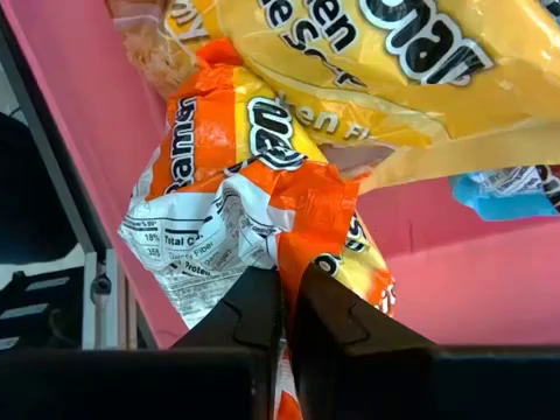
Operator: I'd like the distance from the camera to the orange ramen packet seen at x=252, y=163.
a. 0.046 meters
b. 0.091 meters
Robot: b
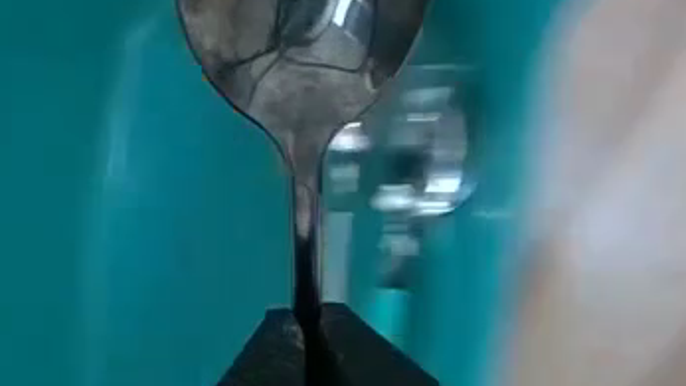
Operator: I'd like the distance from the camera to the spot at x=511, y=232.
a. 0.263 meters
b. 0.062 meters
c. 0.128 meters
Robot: a
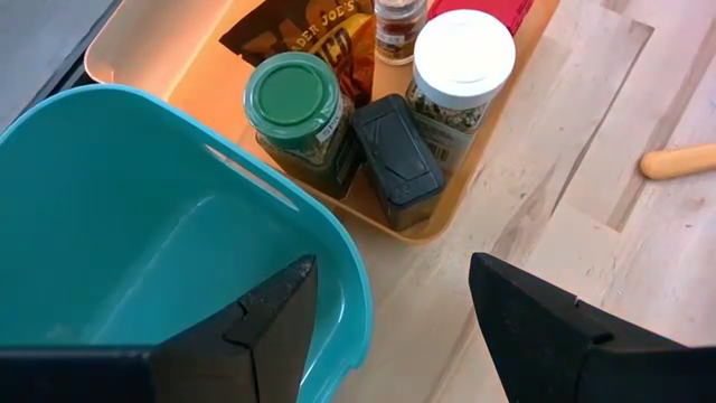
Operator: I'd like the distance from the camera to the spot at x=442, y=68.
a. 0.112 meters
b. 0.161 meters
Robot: b
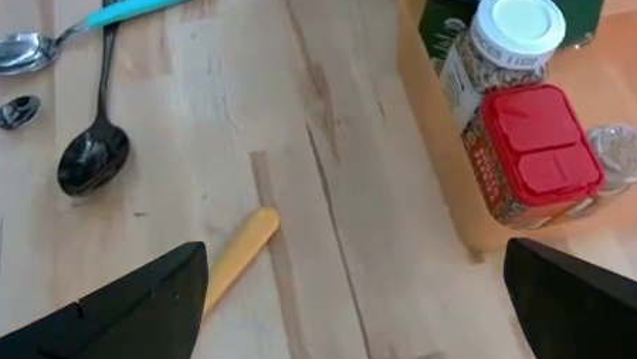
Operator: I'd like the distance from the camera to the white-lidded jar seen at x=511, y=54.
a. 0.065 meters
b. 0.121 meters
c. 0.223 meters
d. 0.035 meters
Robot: c
